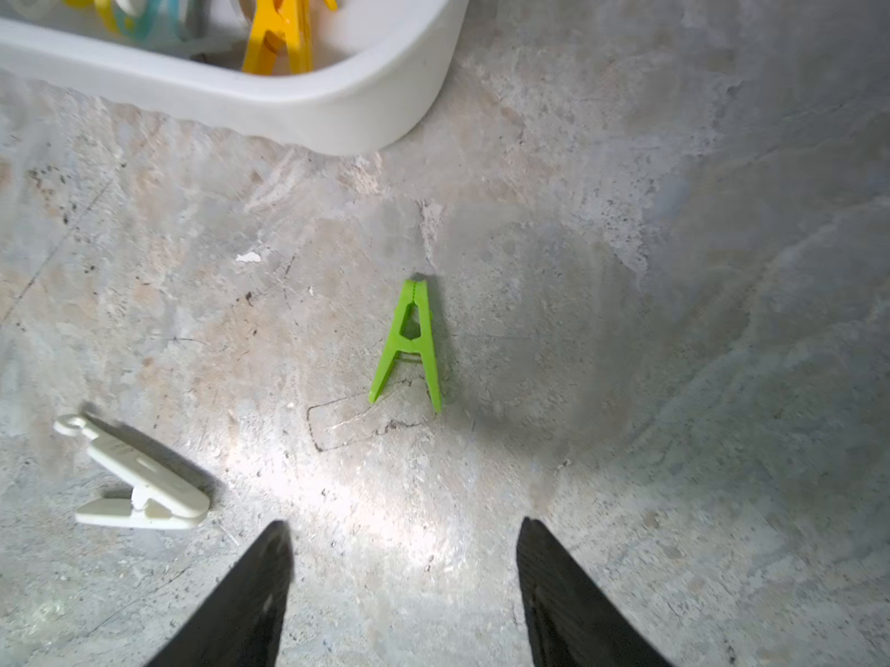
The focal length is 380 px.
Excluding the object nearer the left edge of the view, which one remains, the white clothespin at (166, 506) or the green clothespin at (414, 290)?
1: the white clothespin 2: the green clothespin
2

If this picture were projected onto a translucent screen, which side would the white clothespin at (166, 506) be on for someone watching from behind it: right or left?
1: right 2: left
1

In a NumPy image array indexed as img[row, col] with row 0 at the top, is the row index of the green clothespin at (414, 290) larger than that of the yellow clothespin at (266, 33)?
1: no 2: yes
2

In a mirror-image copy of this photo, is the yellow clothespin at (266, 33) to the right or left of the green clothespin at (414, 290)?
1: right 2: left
1

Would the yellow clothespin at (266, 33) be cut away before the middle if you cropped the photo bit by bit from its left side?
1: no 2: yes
2

